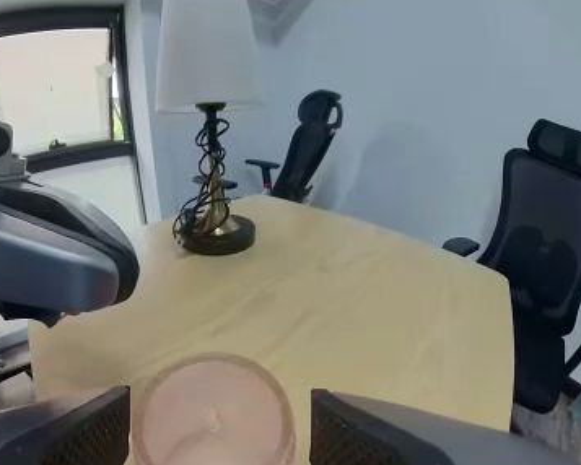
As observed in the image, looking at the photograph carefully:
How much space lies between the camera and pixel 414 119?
1301 mm

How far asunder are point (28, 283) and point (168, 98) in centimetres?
29.0

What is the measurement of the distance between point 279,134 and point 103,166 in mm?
1250

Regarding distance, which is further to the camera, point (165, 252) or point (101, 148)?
point (101, 148)

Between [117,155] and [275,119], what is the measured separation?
1149 mm

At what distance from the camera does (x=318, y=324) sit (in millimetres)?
248

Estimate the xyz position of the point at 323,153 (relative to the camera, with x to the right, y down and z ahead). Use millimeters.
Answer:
(180, -416, 1353)

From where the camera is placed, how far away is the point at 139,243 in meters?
0.381

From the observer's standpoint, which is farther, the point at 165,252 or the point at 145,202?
the point at 145,202

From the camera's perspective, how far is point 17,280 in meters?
0.052

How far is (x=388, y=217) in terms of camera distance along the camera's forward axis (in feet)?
4.953

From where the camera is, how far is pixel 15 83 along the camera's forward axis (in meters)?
0.756

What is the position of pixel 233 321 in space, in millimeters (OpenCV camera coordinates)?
(-55, 90, 235)

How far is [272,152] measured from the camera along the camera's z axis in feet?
6.296

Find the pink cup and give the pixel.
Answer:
(215, 451)

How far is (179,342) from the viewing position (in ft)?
0.641

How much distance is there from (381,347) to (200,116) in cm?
149.3

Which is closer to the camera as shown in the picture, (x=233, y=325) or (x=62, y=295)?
(x=62, y=295)
